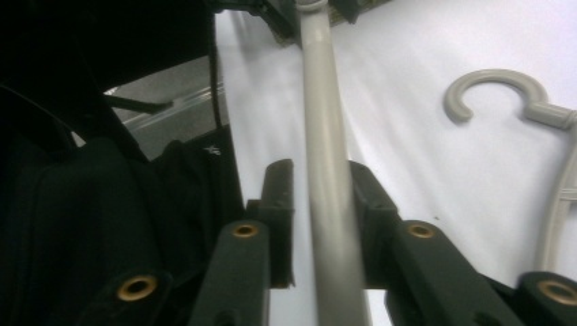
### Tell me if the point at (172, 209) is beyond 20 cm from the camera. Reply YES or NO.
YES

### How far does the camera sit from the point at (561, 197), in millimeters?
about 177 mm

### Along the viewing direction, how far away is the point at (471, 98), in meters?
about 0.23 m

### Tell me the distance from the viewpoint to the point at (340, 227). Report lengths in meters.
about 0.08 m

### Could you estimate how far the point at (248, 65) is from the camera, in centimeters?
about 34 cm

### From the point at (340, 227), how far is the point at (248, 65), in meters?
about 0.30 m

